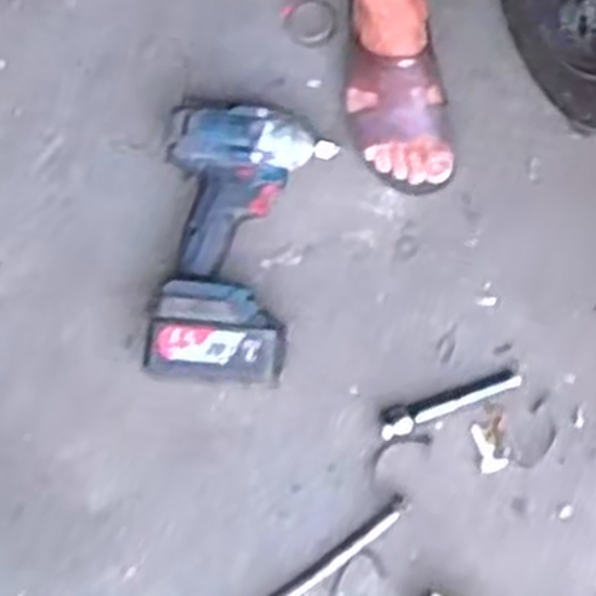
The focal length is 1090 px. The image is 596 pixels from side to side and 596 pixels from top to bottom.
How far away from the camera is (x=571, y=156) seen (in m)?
0.971

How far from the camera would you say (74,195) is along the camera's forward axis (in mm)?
1003

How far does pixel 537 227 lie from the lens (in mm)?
969

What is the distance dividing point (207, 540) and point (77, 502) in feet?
0.386

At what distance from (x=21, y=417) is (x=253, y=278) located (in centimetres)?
23.1

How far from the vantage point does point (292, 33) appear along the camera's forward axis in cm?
100.5

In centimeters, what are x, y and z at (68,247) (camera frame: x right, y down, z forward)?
(-20.3, -4.6, 100.1)

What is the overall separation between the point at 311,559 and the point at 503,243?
31.7 centimetres

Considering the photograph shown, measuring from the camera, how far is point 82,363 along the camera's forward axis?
3.241 ft

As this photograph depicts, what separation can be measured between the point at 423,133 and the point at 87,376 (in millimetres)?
362

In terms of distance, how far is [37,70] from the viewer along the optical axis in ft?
3.397

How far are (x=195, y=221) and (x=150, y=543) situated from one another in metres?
0.273

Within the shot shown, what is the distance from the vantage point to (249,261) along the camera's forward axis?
0.972 metres

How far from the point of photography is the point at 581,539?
92.8 cm

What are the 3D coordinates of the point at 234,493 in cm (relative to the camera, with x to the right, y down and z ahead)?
(-5.2, 16.4, 96.1)

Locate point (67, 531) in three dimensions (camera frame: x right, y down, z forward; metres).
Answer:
(-0.193, 0.195, 0.978)

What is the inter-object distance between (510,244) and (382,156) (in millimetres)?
141

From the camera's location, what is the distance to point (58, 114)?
40.21 inches
